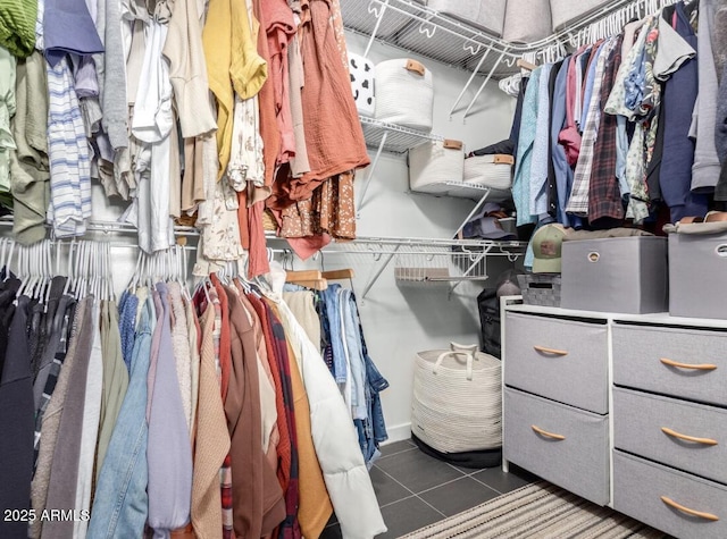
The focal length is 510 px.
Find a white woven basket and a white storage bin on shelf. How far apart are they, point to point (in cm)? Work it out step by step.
White woven basket: at (457, 399), depth ≈ 219.1 cm
White storage bin on shelf: at (404, 93), depth ≈ 207.1 cm
Offset in the image plane ≈ 129.8 cm
Depth offset = 219.1 - 207.1 = 12.0 cm
Straight-line distance = √(offset in the image plane² + depth offset²) = √(129.8² + 12.0²) = 130.4 cm
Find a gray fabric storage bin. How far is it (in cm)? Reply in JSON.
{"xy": [557, 454], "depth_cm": 193.9}
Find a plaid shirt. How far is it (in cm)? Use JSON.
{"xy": [607, 153], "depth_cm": 194.5}
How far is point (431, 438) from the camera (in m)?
2.28
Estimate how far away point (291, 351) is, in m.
1.62
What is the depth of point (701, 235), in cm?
165.0
